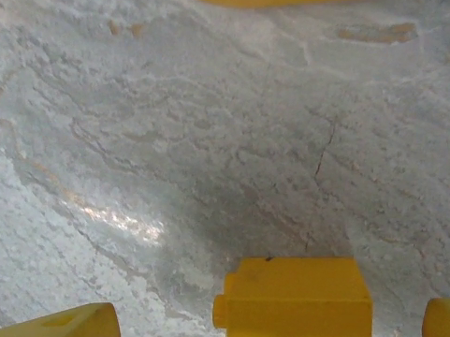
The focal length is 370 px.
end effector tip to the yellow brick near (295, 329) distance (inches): 0.3
